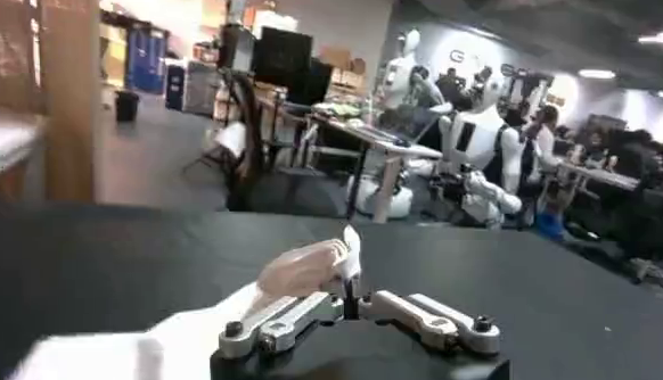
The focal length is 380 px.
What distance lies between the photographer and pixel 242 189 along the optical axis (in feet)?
5.68

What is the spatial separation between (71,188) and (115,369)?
0.93 metres

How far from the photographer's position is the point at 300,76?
2.46 meters

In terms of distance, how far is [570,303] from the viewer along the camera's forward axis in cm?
56.4

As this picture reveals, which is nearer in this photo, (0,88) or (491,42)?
(0,88)

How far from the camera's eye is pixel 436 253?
2.108 ft

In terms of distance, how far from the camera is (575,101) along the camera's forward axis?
5677mm

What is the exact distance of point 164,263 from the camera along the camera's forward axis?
454 millimetres

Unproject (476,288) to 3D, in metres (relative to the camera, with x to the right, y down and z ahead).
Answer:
(0.214, 0.145, 0.551)

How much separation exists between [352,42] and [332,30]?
0.40 m

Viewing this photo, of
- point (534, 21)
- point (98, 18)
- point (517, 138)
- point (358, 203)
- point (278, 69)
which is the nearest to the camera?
point (98, 18)

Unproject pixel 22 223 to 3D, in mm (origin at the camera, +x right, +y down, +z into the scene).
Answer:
(-395, 43, 473)

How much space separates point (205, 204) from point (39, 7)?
192.5 cm

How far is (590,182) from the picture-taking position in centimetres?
339.1

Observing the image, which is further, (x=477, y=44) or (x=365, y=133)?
(x=477, y=44)

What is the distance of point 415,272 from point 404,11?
6.82 meters

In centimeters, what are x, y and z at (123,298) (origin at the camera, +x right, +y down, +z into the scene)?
(-21.4, 11.2, 38.1)

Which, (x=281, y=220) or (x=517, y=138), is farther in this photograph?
(x=517, y=138)

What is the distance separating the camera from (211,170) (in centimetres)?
366.6

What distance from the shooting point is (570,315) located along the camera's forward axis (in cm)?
53.1

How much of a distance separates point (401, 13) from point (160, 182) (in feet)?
16.95

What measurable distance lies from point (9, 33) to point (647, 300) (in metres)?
1.60

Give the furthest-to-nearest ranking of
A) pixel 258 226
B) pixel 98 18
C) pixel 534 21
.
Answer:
pixel 534 21 > pixel 98 18 > pixel 258 226
